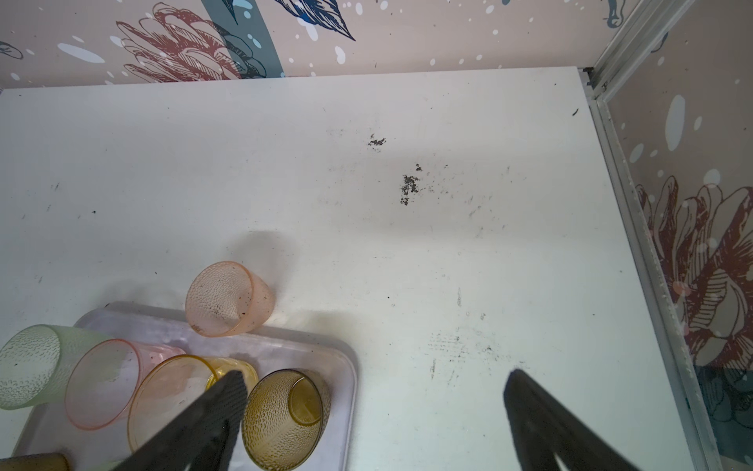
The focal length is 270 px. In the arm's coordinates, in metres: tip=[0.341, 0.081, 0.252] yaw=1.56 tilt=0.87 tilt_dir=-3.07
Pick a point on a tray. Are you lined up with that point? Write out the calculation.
Tray: pixel (84, 442)
Going straight down, the gripper lands at: (394, 360)
Error right in the image ≈ -0.365 m
Error up in the image ≈ -0.079 m
Image right, in the arm's axes = (cos(yaw), sin(yaw)) = (cos(1.56), sin(1.56)) = (0.011, 1.000)
Image up, in the arm's axes = (-sin(yaw), cos(yaw)) = (-1.000, 0.011)
Move = error right * image right + error up * image up = -0.365 * (0.011, 1.000) + (-0.079) * (-1.000, 0.011) = (0.075, -0.366) m
Goal = tip + move = (0.341, 0.081) + (0.075, -0.366) = (0.416, -0.285) m
Length of the move = sqrt(0.075^2 + (-0.366)^2) = 0.374 m
Lined up (within 0.02 m)? 0.374 >= 0.02, so no
